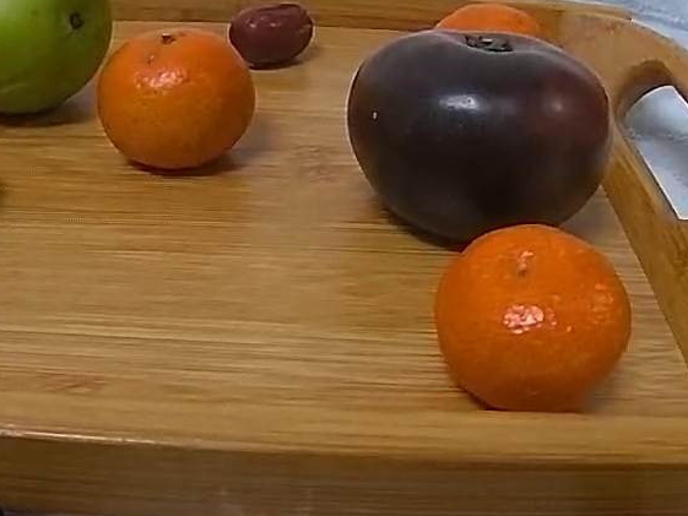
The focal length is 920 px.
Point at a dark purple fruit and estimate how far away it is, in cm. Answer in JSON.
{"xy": [473, 134], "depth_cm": 20.0}
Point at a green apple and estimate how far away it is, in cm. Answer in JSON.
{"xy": [16, 6], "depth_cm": 24.1}
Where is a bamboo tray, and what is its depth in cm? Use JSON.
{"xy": [152, 349], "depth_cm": 18.9}
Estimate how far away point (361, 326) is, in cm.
19.8
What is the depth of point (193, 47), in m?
0.233
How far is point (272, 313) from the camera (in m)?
0.200
